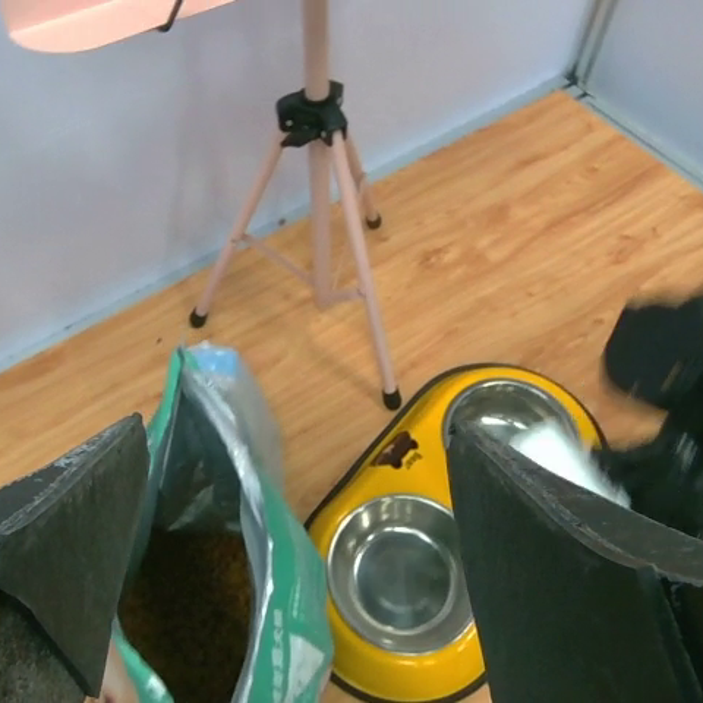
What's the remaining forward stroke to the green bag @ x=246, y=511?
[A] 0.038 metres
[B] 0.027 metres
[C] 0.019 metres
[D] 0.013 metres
[A]
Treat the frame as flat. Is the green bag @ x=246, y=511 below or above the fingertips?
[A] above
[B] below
[B]
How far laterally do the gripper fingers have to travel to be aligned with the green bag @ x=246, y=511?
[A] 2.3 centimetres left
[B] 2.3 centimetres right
[A]
